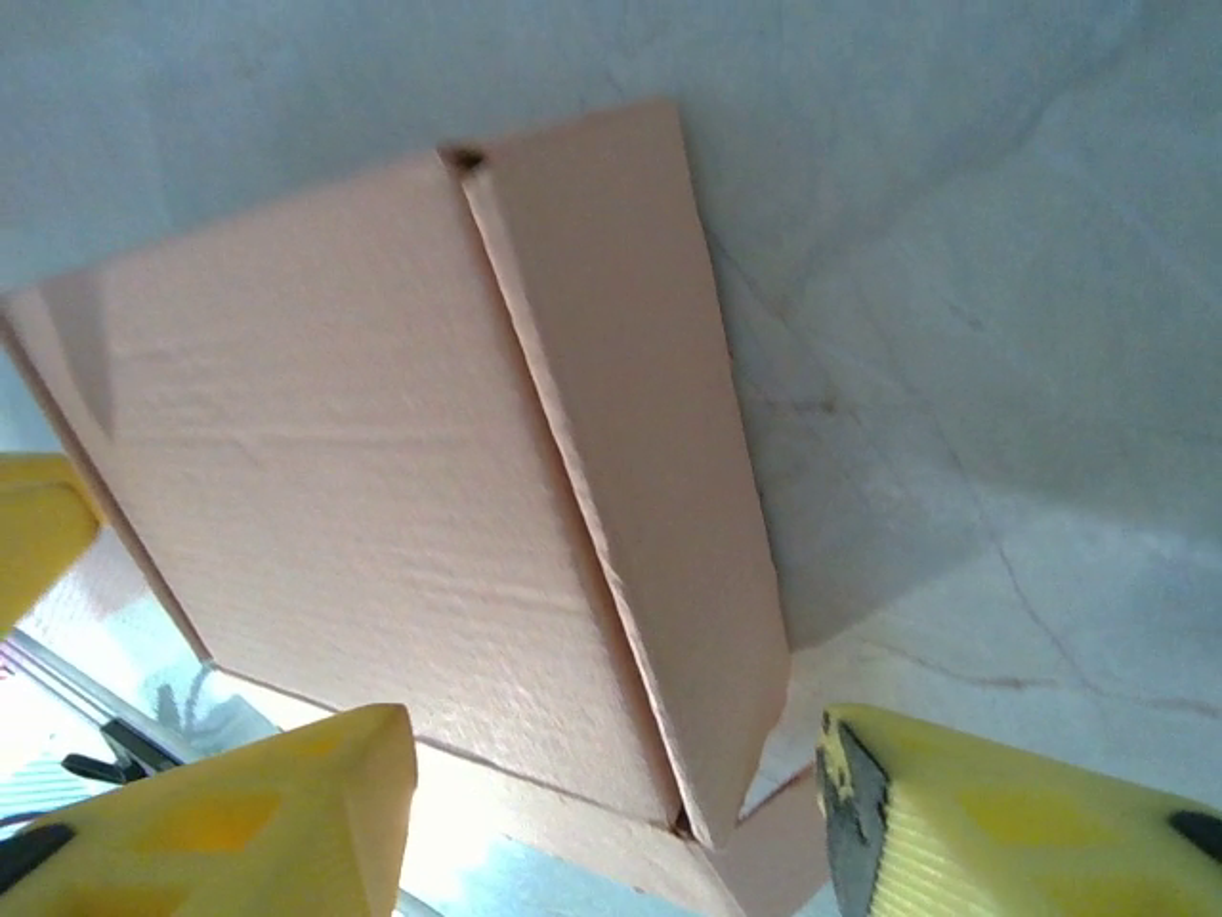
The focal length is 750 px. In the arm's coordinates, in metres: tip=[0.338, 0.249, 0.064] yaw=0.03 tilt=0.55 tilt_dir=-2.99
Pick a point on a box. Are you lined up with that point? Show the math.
Box: pixel (401, 425)
Where the gripper would land: (666, 671)
Error right in the image ~ -0.036 m
Error up in the image ~ 0.032 m
Image right, in the arm's axes = (cos(yaw), sin(yaw)) = (cos(0.03), sin(0.03)) = (1.000, 0.030)
Image up, in the arm's axes = (-sin(yaw), cos(yaw)) = (-0.030, 1.000)
Move = error right * image right + error up * image up = -0.036 * (1.000, 0.030) + 0.032 * (-0.030, 1.000) = (-0.037, 0.031) m
Goal = tip + move = (0.338, 0.249) + (-0.037, 0.031) = (0.301, 0.280) m
Length of the move = sqrt((-0.037)**2 + 0.031**2) = 0.048 m
Lined up (within 0.02 m)? 0.048 >= 0.02, so no
